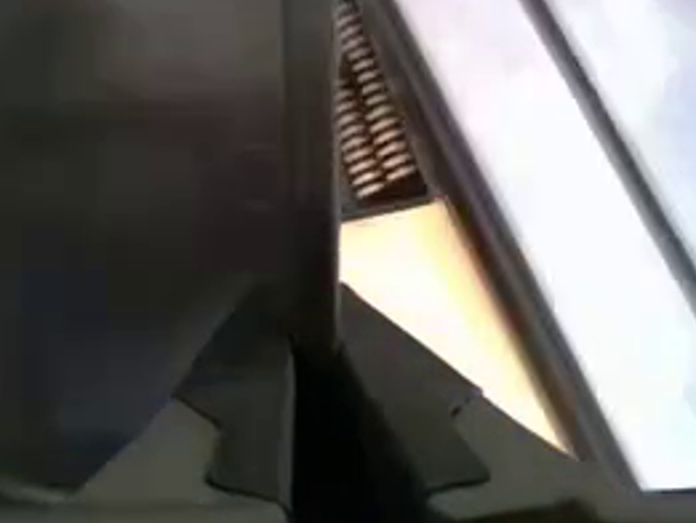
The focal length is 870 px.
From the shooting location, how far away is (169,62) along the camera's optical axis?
0.153m

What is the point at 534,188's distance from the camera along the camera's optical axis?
194.3 cm

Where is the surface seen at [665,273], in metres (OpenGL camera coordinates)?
(0.691, -0.020, -2.080)

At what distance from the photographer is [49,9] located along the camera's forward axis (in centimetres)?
15.3

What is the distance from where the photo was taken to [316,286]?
94mm

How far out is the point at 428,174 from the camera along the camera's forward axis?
1.547 ft

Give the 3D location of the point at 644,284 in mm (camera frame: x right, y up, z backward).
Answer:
(631, -43, -2033)

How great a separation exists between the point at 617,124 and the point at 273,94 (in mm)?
2126

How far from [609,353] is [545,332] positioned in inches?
57.11

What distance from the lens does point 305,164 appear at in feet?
0.312

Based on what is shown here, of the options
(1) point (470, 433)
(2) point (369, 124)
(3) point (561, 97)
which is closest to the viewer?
(1) point (470, 433)

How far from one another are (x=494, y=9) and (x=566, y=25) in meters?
0.222

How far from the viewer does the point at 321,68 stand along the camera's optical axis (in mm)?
95

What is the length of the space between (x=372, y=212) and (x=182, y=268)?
0.315 m

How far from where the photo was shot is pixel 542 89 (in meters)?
2.064

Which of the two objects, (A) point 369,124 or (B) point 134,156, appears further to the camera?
(A) point 369,124

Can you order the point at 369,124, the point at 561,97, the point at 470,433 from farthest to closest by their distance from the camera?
1. the point at 561,97
2. the point at 369,124
3. the point at 470,433

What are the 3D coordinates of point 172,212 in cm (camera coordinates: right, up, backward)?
(-3.3, 0.9, -15.8)

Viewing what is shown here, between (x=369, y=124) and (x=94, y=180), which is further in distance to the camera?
(x=369, y=124)

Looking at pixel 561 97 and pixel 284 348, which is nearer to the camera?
pixel 284 348

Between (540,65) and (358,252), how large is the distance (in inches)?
67.48

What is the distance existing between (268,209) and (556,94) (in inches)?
79.49

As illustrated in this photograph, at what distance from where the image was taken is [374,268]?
0.489m
